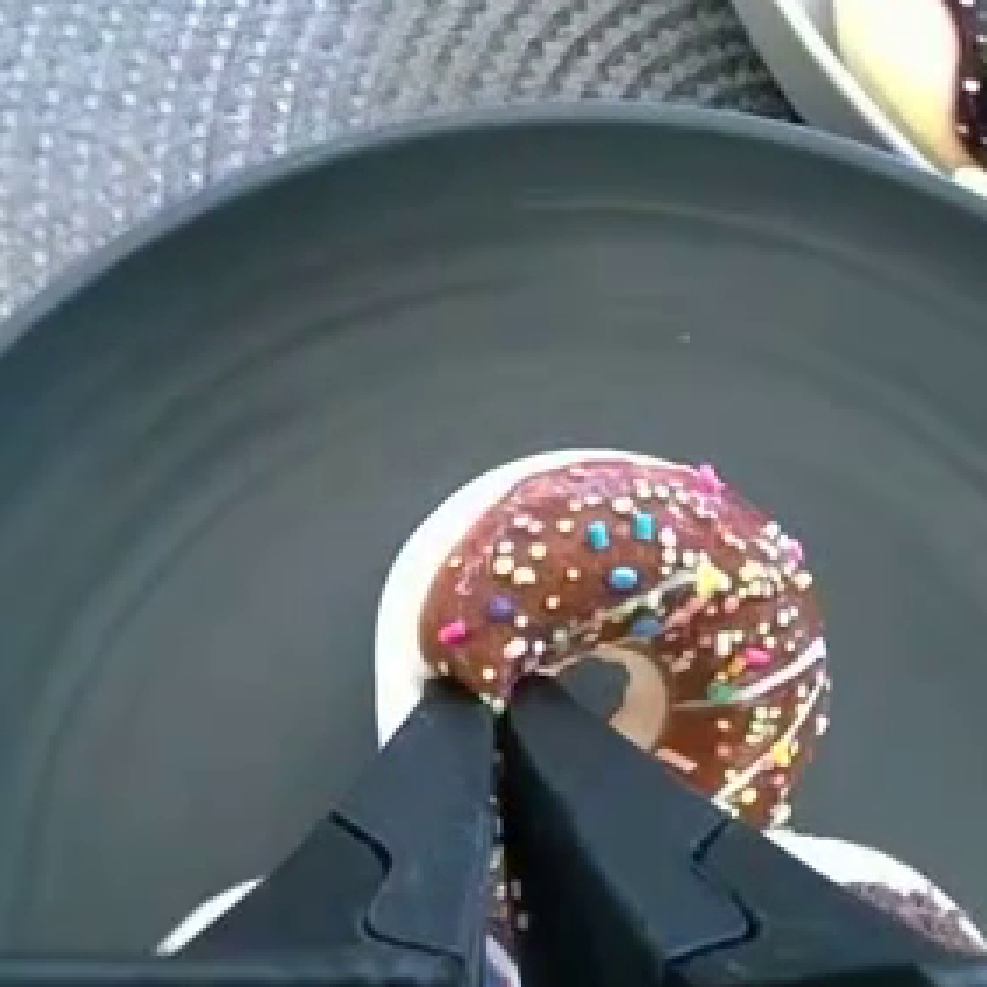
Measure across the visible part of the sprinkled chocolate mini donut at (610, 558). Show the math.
Physical size ~ 4.1 cm
Edges: (424, 564), (823, 670)
Size in pixels = sqrt((823 - 424)**2 + (670 - 564)**2) = 413 px
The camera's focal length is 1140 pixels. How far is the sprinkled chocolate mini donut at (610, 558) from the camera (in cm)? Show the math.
Distance from the camera = focal length * physical size / size in pixels = 1140 * 4.1 / 413 = 11.3 cm
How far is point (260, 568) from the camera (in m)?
0.141
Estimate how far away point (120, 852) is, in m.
0.133
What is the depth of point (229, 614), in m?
0.139
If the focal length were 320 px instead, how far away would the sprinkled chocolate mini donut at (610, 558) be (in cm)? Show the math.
Distance from the camera = focal length * physical size / size in pixels = 320 * 4.1 / 413 = 3.2 cm
